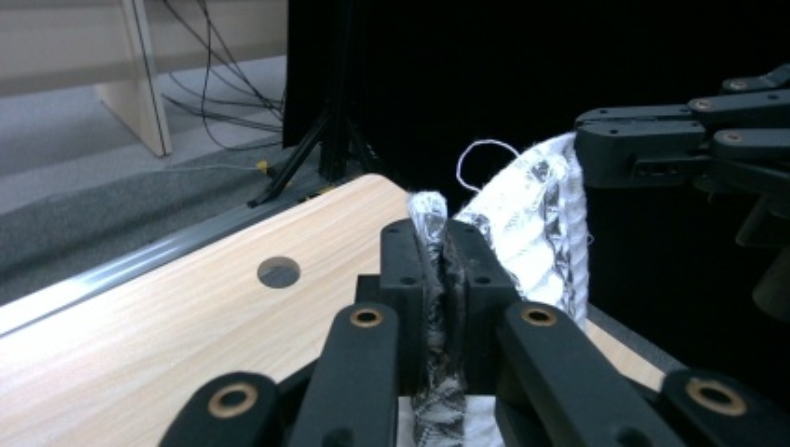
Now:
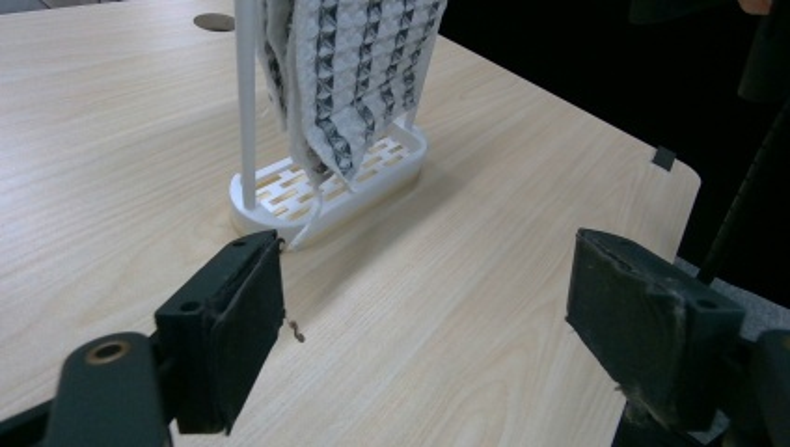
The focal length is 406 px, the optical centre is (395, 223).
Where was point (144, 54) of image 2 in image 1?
[213, 342]
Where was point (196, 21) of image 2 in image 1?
[261, 276]
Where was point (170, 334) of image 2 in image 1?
on the gripper
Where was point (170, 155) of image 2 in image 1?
out of view
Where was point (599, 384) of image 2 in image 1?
out of view
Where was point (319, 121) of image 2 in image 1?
out of view
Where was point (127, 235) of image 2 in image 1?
out of view
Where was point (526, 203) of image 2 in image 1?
out of view
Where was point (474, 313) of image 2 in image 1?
out of view
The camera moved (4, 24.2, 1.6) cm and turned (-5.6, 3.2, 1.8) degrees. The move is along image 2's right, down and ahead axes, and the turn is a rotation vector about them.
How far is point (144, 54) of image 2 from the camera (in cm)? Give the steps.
Match in image 1: (213, 342)
Lens distortion: small
Without the rotation = (213, 342) rotated by (5.6, -3.2, -1.8) degrees = (193, 308)
Shift in y = 308 - 54 = 254 px
Pixels from centre = 308 - 223 = 85 px
Depth = (focal length * move down - pixels from centre * move ahead) / shift = (406 * 24.2 - 85 * 1.6) / 254 = (9825.2 - 136) / 254 = 9689.2 / 254 = 38.1 cm
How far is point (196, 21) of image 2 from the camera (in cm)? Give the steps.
Match in image 1: (261, 276)
Lens distortion: small
Without the rotation = (261, 276) rotated by (5.6, -3.2, -1.8) degrees = (238, 241)
Shift in y = 241 - 21 = 220 px
Pixels from centre = 241 - 223 = 18 px
Depth = (focal length * move down - pixels from centre * move ahead) / shift = (406 * 24.2 - 18 * 1.6) / 220 = (9825.2 - 28.8) / 220 = 9796.4 / 220 = 44.5 cm
